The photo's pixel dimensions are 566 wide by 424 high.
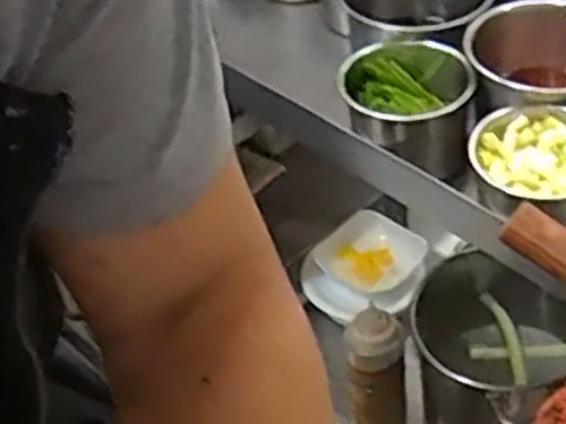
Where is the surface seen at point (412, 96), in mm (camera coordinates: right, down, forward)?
(125, -108, 849)

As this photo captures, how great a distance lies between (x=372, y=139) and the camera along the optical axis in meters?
0.819

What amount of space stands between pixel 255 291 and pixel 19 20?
0.154 metres

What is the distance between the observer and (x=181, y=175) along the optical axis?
0.333m

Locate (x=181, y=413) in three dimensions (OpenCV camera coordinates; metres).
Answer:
(-0.041, 0.085, 0.380)

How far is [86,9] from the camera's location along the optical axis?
0.916 feet

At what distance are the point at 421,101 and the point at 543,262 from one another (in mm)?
279

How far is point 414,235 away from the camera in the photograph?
4.733ft

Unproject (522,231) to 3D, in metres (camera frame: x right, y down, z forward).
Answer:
(0.170, 0.012, 0.614)

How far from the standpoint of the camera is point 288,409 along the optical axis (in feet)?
1.220

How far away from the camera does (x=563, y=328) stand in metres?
1.207

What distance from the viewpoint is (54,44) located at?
0.922ft

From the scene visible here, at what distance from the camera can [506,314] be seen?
46.77 inches

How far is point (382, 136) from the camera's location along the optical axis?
81.6 centimetres
